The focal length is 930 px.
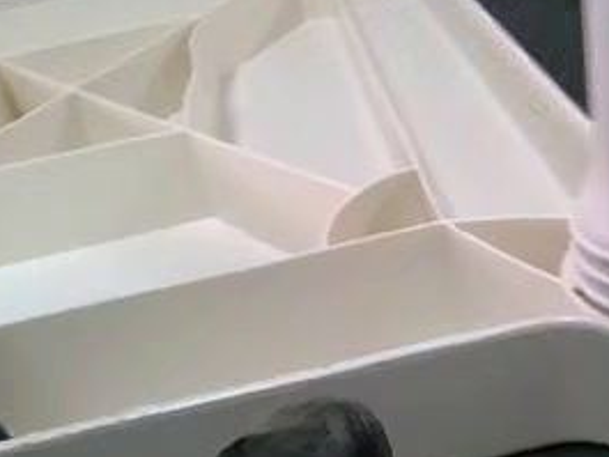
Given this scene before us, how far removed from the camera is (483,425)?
0.544 ft

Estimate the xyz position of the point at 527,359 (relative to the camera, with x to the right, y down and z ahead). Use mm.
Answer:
(39, 23, 159)

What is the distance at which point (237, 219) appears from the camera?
267mm

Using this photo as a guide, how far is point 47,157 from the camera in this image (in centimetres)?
28.3

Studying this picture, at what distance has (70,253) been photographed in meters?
0.277

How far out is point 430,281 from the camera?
19.1cm

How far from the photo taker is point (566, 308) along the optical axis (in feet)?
0.548

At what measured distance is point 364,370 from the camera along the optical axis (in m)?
0.161

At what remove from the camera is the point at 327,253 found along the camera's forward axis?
0.188 m

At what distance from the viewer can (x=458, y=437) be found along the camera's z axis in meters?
0.167
